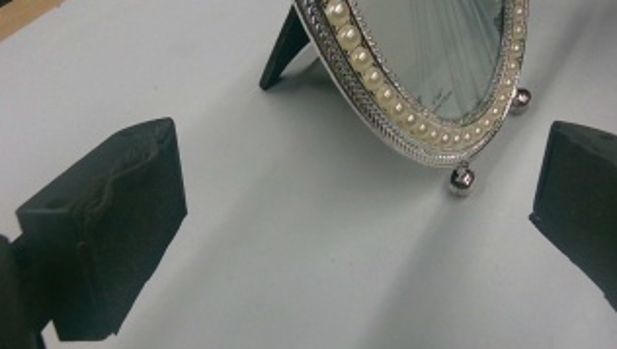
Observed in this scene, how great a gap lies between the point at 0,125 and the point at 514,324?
288 millimetres

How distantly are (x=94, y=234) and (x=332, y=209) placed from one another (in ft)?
0.410

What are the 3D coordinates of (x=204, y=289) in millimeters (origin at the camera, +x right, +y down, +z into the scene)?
(-41, 46, 173)

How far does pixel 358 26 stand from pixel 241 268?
0.106 m

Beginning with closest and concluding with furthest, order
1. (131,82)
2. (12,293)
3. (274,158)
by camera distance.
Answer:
1. (12,293)
2. (274,158)
3. (131,82)

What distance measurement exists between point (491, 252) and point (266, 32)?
192mm

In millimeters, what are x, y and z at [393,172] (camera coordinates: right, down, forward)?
(39, -1, 192)

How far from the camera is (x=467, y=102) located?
171 millimetres

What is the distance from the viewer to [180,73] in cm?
26.0

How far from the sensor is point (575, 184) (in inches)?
3.23

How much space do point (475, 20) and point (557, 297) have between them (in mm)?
110

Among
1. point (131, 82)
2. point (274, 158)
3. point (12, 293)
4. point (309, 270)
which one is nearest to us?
point (12, 293)

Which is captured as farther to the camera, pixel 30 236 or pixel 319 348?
pixel 319 348

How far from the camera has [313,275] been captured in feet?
0.555

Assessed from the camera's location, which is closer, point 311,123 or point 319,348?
point 319,348

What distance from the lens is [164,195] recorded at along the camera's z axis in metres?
0.089

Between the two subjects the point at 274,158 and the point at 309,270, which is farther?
the point at 274,158

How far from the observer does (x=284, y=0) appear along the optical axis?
291mm

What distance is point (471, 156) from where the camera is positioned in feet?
0.582

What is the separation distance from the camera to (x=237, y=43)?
0.269m

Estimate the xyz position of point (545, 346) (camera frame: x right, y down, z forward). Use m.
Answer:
(0.080, 0.058, 0.140)

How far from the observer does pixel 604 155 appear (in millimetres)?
76

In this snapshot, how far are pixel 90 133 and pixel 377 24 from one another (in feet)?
0.594
